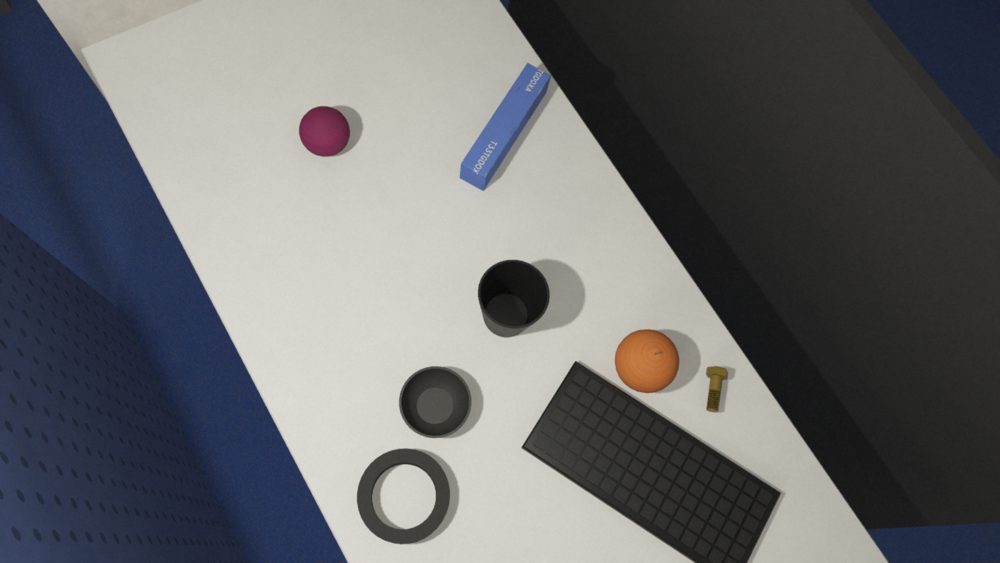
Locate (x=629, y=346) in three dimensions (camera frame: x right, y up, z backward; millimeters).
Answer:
(159, -79, -983)

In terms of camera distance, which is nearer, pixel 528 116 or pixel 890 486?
pixel 528 116

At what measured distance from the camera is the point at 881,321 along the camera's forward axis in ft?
3.576

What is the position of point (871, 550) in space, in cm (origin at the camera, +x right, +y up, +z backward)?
(46.0, -33.4, -99.3)

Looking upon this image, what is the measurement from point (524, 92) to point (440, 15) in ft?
0.652

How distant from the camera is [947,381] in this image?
103.3 cm

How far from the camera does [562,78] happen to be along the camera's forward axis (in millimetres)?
1599

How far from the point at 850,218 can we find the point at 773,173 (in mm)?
139

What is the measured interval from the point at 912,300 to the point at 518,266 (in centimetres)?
50.4

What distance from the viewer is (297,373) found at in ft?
3.270

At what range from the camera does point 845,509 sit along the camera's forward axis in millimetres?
1006

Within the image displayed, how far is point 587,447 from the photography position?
98.4 centimetres

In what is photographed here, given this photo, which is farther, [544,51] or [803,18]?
[544,51]

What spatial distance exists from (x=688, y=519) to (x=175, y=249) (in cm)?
149.4

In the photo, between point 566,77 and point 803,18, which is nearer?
point 803,18

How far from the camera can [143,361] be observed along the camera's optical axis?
183.8cm

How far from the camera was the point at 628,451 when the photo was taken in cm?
98.7
